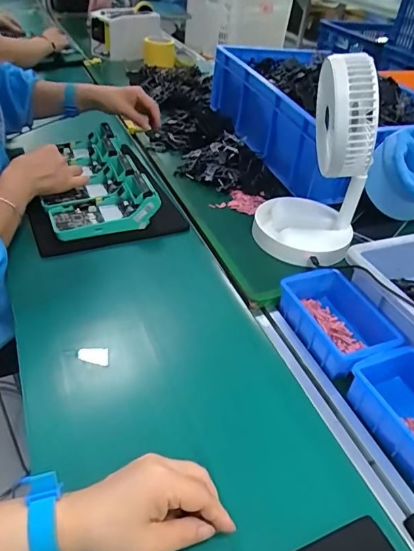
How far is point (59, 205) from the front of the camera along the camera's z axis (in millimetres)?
698

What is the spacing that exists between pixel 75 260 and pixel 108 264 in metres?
0.051

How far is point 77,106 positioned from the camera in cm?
80.3

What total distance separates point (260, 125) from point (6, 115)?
48.2 cm

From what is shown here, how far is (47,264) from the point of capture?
651 mm

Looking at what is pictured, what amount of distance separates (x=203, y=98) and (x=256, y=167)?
30.1 cm

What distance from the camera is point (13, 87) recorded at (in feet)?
2.624

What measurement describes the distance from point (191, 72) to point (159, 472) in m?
1.024

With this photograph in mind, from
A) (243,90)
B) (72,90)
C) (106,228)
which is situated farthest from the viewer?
(243,90)

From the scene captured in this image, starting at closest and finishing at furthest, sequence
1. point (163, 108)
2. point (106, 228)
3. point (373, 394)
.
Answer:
point (373, 394) → point (106, 228) → point (163, 108)

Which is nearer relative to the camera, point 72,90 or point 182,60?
point 72,90

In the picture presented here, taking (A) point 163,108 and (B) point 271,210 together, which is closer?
(B) point 271,210

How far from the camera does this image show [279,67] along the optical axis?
951 mm

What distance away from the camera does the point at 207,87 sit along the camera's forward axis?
42.25 inches

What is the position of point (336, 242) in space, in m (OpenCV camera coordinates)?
(0.203, -0.052, 0.687)

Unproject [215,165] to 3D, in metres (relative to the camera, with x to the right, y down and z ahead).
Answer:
(0.016, -0.208, 0.818)

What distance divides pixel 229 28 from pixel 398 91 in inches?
59.83

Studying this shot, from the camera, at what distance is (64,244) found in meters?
0.656

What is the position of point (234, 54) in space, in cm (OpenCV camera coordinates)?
(6.0, -48.1, 93.4)

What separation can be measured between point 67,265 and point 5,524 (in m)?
0.391

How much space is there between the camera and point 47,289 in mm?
669

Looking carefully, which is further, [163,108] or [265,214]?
[163,108]

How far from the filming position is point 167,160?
0.858m
